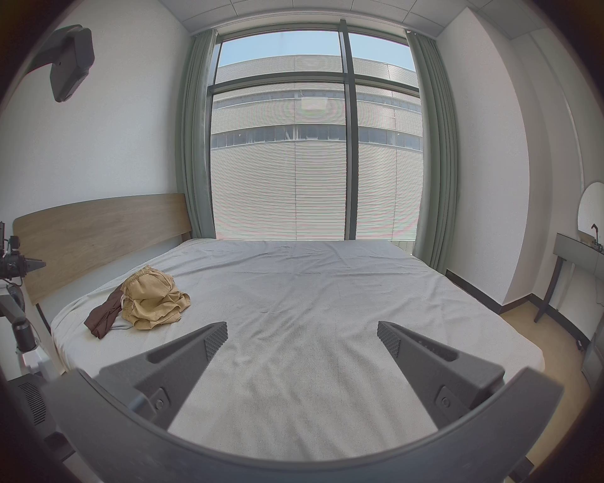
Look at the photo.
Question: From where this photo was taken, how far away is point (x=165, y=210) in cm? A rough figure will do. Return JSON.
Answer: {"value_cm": 116}

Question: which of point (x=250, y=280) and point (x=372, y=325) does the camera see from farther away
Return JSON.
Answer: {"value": "point (x=250, y=280)"}

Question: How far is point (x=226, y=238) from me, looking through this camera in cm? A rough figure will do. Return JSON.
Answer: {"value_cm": 163}

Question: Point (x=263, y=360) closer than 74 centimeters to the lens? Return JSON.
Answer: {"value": true}

